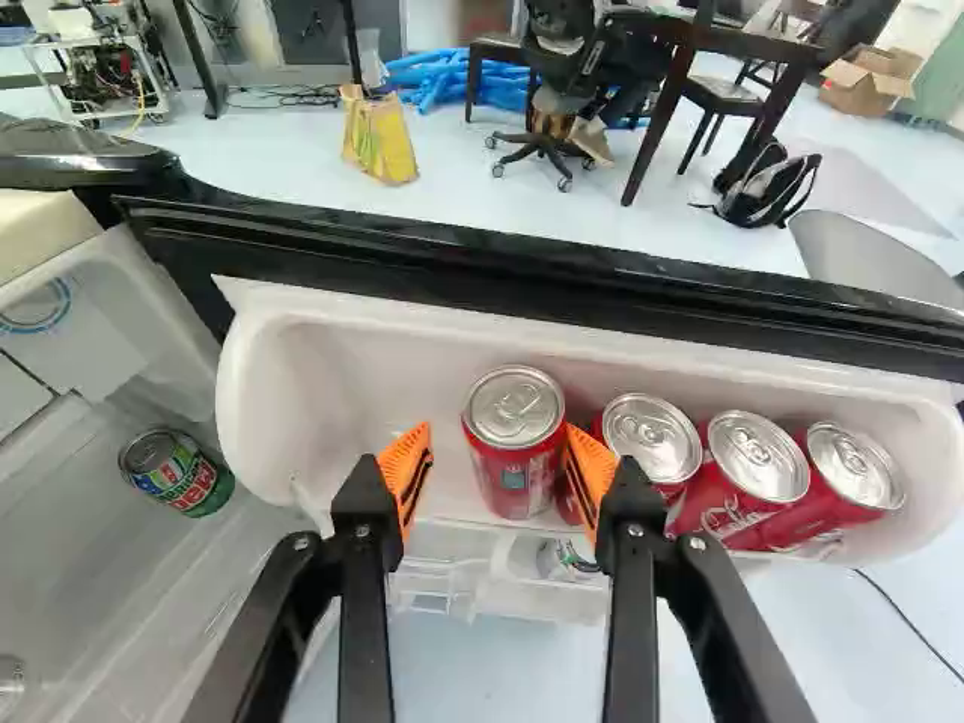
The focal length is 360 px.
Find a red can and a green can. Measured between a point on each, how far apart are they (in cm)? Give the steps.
Red can: pixel (517, 454), depth ≈ 17.7 cm
Green can: pixel (179, 473), depth ≈ 36.3 cm
Offset in the image plane ≈ 34.0 cm
Depth offset = 36.3 − 17.7 = 18.6 cm
Distance = √(offset in the image plane² + depth offset²) = √(34.0² + 18.6²) = 38.8 cm
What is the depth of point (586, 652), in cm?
72.9
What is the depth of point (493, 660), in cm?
70.1
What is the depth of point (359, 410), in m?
0.239
